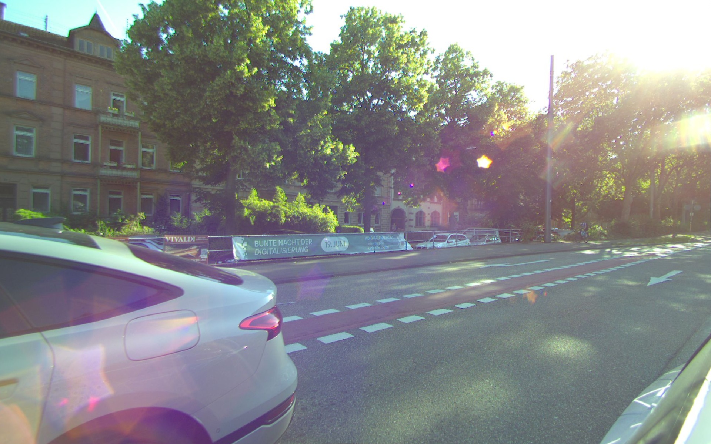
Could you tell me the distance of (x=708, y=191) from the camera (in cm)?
5817

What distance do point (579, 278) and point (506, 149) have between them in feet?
79.3

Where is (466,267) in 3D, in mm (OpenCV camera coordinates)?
(3752, 1555, 11976)

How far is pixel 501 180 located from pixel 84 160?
3634 centimetres

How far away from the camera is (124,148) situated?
2778cm

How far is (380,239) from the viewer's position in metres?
15.3

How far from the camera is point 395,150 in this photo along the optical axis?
77.8ft

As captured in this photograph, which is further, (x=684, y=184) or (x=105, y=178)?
(x=684, y=184)

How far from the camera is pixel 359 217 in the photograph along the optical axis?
46215 mm

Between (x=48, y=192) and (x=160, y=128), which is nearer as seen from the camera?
(x=160, y=128)

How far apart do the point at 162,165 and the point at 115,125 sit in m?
4.37

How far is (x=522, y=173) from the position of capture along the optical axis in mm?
36725

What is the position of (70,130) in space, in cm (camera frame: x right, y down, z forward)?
(-1947, -586, 2559)

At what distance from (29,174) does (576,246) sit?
3391 centimetres

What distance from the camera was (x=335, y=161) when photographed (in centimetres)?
1745

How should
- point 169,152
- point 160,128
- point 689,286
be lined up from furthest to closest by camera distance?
point 169,152
point 160,128
point 689,286

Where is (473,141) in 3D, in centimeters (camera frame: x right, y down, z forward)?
(1042, -622, 3113)

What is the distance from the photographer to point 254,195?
33.9 meters

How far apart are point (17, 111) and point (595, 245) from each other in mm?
36588

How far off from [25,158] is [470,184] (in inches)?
1266

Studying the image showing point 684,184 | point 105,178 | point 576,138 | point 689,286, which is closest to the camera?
point 689,286

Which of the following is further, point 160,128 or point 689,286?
point 160,128

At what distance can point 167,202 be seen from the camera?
29747mm
